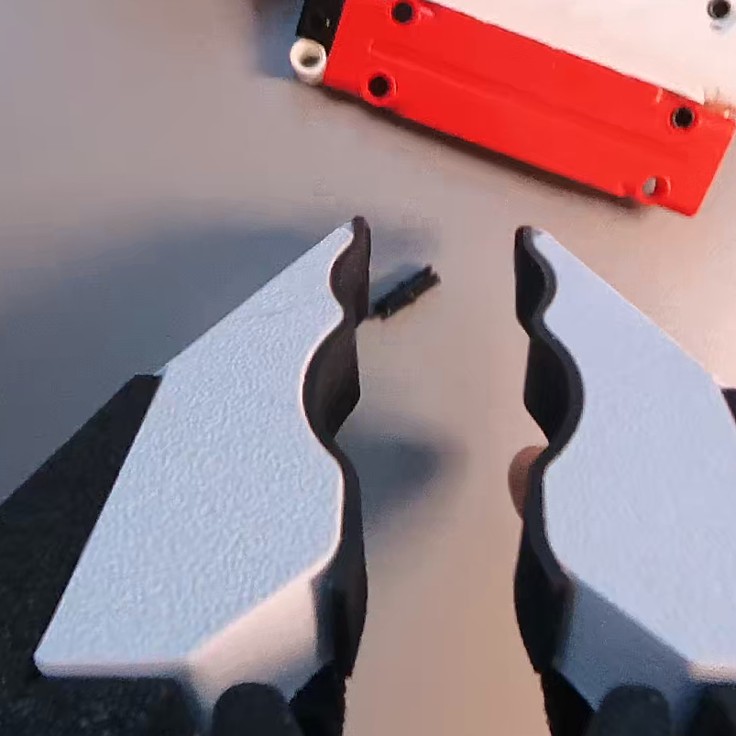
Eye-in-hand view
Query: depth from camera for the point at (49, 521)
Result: 8.1 cm
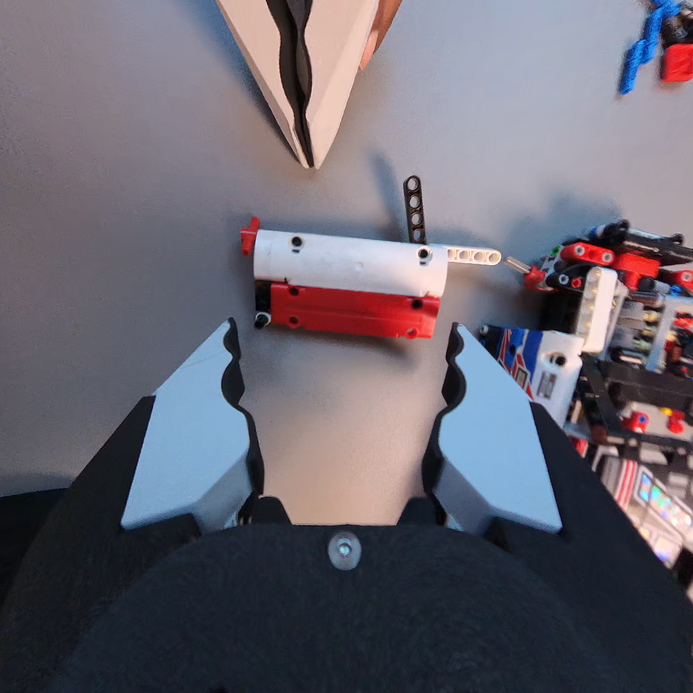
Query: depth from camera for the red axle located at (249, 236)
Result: 14.5 cm
